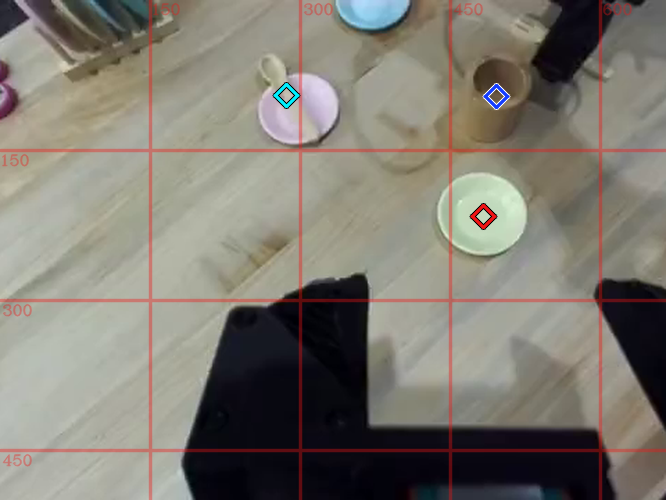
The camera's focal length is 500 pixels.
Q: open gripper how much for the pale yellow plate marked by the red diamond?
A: 3.2 in
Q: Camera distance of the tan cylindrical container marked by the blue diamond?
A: 18.8 in
